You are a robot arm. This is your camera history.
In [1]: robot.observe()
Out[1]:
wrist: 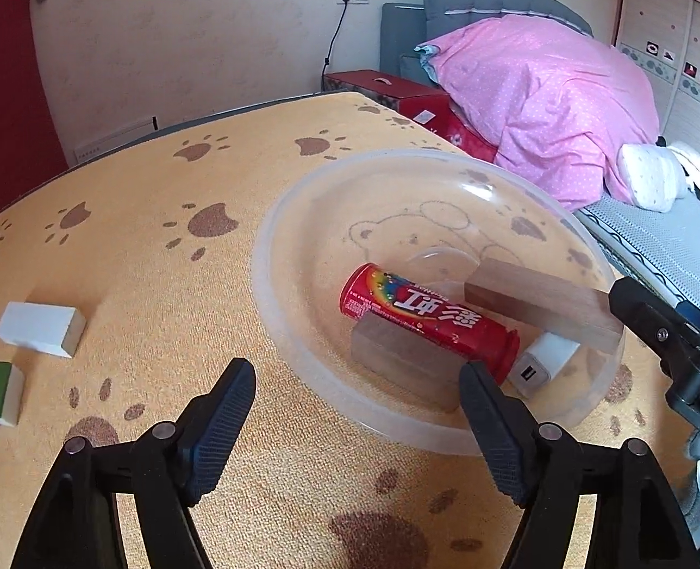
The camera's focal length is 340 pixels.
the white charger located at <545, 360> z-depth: 0.139m
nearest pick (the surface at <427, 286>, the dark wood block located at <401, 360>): The dark wood block located at <401, 360>
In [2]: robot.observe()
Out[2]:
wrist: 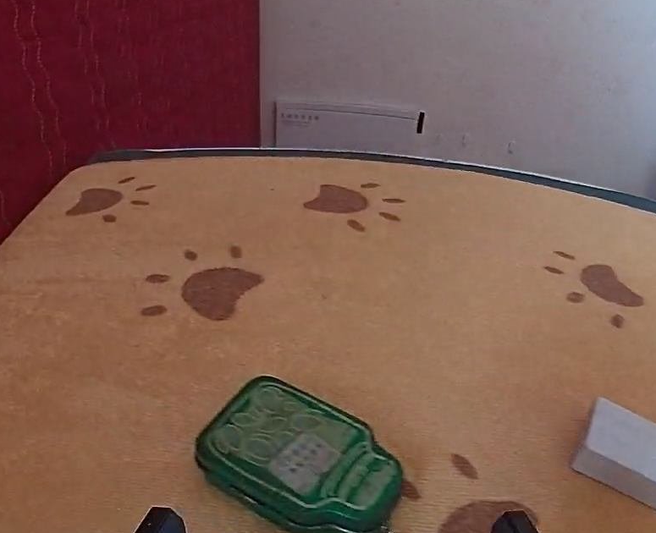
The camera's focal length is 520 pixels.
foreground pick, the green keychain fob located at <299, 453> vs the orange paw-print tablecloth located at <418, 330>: The green keychain fob
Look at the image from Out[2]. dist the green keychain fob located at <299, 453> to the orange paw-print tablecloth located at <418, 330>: 0.099m
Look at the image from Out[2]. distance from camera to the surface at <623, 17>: 1.182m
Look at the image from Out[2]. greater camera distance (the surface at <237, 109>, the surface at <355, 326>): The surface at <237, 109>
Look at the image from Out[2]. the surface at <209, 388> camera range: 0.201m
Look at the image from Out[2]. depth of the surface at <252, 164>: 0.383m
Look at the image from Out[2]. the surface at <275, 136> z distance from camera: 1.489m
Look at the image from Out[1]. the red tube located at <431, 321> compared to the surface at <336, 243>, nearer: The red tube located at <431, 321>
